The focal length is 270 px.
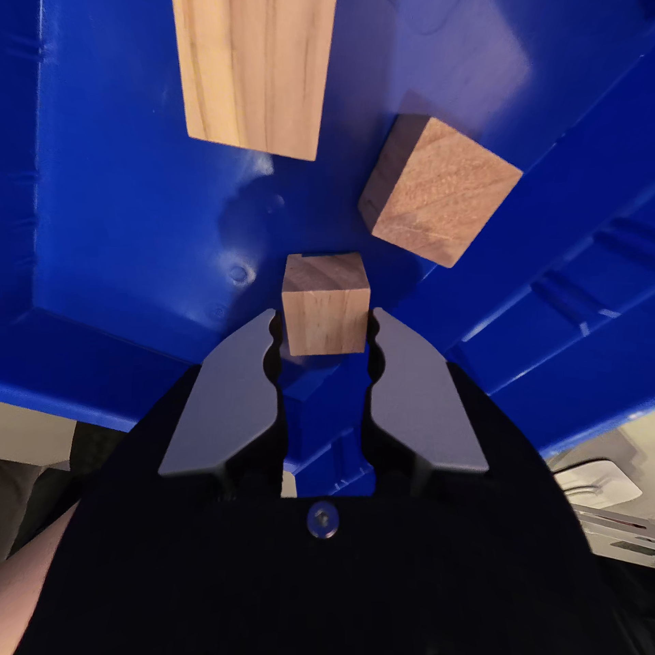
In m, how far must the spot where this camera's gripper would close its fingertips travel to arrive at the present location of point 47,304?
0.164

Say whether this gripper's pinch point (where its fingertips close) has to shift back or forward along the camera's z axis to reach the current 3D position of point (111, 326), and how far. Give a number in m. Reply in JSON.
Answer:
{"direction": "forward", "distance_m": 0.028}

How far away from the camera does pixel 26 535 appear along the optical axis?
0.467 metres

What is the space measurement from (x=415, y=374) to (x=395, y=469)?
0.100 feet

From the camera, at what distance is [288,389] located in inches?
8.73

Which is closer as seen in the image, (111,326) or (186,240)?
(186,240)

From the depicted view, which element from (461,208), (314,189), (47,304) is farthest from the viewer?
(47,304)

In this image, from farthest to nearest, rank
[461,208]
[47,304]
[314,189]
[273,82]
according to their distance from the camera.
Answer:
[47,304] > [314,189] > [461,208] > [273,82]

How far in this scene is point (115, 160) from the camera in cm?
11.8

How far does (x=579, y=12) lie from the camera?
0.316ft

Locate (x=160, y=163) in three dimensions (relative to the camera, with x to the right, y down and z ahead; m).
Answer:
(-0.073, -0.071, 0.120)

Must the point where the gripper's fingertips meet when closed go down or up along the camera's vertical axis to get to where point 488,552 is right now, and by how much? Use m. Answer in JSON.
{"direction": "down", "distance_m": 0.044}

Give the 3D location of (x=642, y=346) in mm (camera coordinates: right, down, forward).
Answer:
(90, 6, 79)

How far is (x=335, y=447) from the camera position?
176 millimetres

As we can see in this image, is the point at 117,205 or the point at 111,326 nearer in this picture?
the point at 117,205

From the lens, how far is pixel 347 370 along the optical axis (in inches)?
7.72

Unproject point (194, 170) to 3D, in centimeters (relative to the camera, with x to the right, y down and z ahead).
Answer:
(-5.9, -7.0, 12.2)

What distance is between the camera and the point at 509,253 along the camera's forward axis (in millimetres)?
121

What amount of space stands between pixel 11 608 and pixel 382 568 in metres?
0.346

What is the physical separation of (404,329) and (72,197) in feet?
0.530

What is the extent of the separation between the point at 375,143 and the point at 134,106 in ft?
0.317

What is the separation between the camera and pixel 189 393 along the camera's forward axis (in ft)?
0.269

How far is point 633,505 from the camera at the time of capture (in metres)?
0.522

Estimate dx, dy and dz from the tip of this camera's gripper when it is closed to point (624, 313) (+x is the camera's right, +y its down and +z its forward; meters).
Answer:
(0.092, 0.002, -0.062)

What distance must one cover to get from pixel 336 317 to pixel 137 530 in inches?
3.75

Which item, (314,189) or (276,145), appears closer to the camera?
(276,145)

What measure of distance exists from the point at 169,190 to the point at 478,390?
0.150 metres
